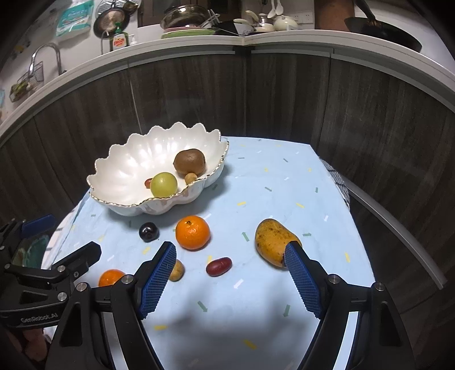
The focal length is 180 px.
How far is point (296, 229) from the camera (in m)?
0.243
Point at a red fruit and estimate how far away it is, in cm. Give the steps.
Location: (218, 266)
Edge pixels: (205, 271), (232, 262)
Apparent size = √((232 − 205)² + (271 − 262)²) = 28 px
Real size ≈ 3.3 cm
Distance = focal length × real size ÷ apparent size = 180 × 3.3 ÷ 28 = 21.2 cm
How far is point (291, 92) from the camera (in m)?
0.451
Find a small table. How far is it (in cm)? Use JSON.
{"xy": [284, 176], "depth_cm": 33.9}
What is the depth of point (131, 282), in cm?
6.8
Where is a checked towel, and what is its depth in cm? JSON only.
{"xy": [337, 182], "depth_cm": 32.6}
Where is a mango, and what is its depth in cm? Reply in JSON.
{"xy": [273, 241], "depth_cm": 19.6}
